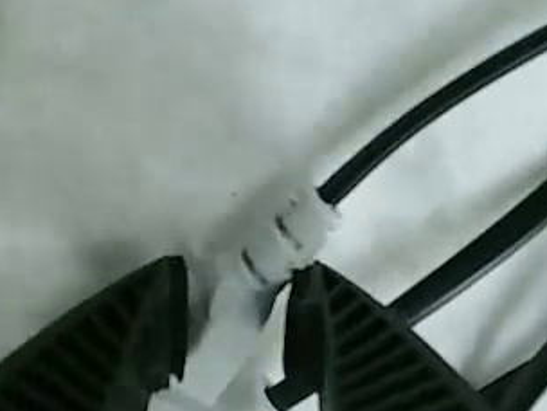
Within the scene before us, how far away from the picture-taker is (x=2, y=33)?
0.347 feet

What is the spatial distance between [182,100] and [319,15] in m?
0.022

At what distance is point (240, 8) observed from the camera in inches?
4.20

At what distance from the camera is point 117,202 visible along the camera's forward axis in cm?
12.2

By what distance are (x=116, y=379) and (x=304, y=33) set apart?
5.2cm

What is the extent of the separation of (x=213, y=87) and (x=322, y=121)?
1.7 centimetres

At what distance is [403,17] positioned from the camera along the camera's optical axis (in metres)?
0.110

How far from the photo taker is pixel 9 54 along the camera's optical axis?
0.108 meters

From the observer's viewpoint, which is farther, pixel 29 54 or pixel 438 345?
pixel 438 345

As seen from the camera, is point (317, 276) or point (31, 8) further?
point (317, 276)

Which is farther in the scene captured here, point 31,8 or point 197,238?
point 197,238

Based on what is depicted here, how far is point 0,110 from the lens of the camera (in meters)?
0.112

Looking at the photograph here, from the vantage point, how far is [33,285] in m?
0.129

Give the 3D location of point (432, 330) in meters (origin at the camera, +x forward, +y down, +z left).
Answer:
(0.142, 0.022, -0.028)

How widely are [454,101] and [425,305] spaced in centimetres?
3.6

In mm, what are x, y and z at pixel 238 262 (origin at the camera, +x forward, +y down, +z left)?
(128, 9, 6)

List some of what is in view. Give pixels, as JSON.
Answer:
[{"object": "white two-prong plug", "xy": [231, 356]}]

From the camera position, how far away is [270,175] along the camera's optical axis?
122 millimetres
